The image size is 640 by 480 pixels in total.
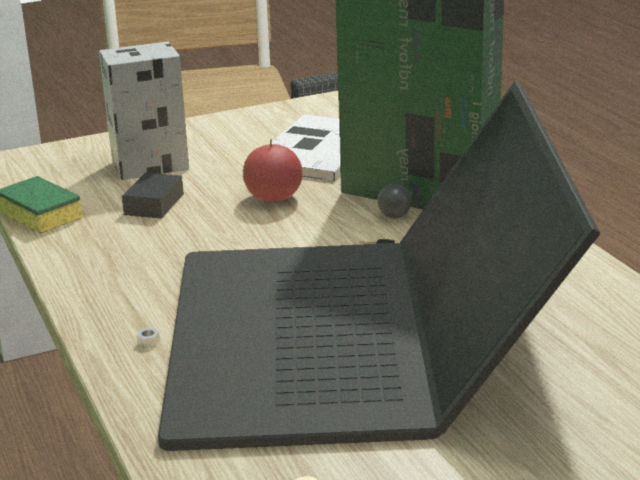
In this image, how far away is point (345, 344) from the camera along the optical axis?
3.802 feet

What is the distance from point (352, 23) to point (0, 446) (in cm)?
146.8

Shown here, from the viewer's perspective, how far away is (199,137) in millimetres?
1684

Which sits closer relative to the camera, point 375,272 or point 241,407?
point 241,407

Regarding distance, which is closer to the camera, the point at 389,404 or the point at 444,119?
the point at 389,404

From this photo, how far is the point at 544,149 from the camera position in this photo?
111.5 cm

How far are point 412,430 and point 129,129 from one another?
2.168 feet

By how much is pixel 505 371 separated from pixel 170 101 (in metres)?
0.61

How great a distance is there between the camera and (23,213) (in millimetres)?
1438

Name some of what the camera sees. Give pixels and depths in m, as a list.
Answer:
- laptop [378, 308]: 1.218 m
- ball [394, 201]: 1.408 m

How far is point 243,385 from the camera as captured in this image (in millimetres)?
1103

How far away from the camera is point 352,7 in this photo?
138.9 cm

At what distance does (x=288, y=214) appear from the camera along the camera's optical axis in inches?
57.16

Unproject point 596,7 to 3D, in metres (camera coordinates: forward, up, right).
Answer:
(5.214, 0.982, 1.168)

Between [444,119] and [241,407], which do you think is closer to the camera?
[241,407]

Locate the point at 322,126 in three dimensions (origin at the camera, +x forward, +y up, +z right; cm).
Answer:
(166.8, 15.3, 0.3)

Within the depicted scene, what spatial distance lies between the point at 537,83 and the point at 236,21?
5.203 ft

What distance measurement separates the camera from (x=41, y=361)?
280.2cm
